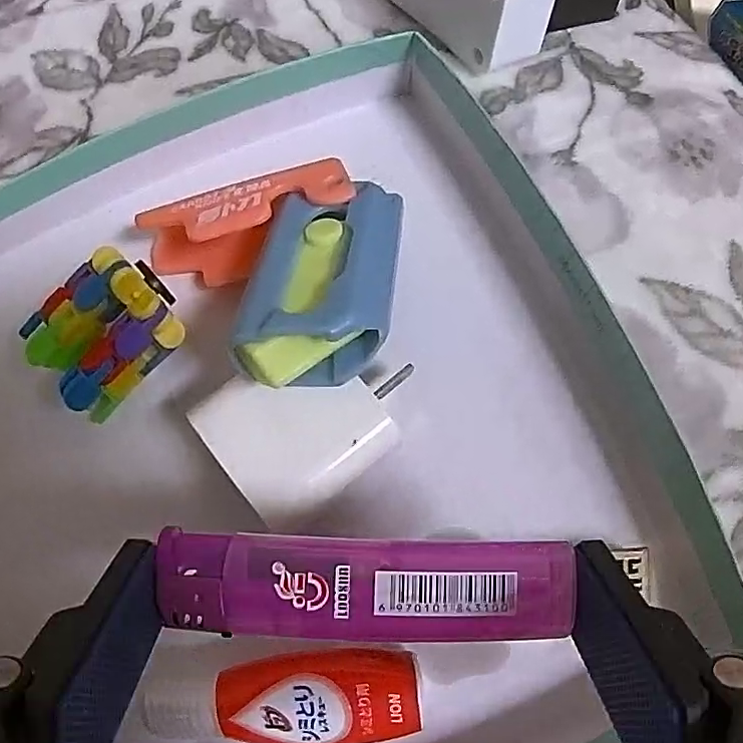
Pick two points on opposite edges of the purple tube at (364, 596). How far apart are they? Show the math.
Physical size ~ 1.9 cm
Endpoints: (363, 640), (366, 540)
Apparent size = sqrt((366 - 363)**2 + (640 - 540)**2) = 100 px
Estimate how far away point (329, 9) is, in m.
0.244
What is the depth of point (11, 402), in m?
0.188
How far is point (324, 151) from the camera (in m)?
0.214
